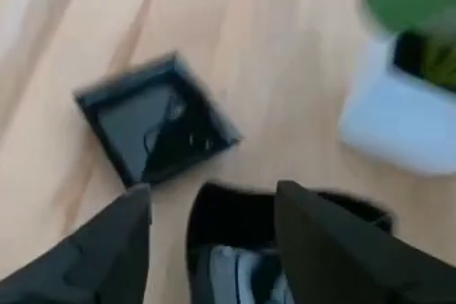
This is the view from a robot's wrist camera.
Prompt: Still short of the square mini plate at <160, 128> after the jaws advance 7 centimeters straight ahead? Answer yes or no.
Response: Yes.

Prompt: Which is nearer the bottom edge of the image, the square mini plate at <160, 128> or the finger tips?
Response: The finger tips are nearer the bottom of the image than the square mini plate at <160, 128>.

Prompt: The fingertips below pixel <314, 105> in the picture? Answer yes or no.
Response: Yes.

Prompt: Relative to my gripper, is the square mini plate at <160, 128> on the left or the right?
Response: Confirmed: left.

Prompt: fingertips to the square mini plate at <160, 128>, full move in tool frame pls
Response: Go 1.4 centimeters left, 2.3 centimeters down and 11.0 centimeters forward.

